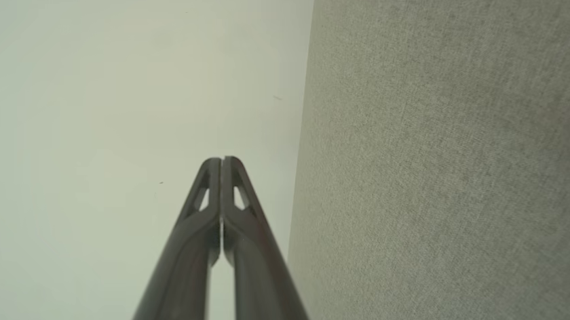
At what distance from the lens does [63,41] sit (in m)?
0.454

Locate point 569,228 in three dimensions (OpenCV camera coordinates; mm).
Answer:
(112, 27, 143)

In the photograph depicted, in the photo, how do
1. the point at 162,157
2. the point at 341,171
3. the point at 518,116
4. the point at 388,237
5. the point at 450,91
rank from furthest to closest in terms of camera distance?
the point at 162,157, the point at 341,171, the point at 388,237, the point at 450,91, the point at 518,116

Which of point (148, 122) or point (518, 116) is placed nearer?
point (518, 116)

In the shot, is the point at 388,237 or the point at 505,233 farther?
the point at 388,237

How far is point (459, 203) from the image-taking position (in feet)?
0.639

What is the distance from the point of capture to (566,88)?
0.462ft

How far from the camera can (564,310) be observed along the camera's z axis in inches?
5.73

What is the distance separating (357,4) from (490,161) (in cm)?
19.9

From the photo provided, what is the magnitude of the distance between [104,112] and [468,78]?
50.9 centimetres

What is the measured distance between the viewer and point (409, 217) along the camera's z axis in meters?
0.235

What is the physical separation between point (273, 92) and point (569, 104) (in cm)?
46.1

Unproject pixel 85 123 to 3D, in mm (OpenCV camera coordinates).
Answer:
(-331, -61, 505)

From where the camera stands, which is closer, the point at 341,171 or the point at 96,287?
the point at 341,171

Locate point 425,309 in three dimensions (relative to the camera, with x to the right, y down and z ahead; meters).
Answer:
(0.089, 0.096, 0.224)

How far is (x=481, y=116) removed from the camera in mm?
179

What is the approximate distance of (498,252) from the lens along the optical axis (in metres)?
0.173

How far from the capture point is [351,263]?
0.323 m

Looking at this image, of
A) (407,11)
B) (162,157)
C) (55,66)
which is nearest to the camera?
(407,11)

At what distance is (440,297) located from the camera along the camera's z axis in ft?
0.690

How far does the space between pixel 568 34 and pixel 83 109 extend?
1.858 ft

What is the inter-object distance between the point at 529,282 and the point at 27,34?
61.7 cm

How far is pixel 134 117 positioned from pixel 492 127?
500mm
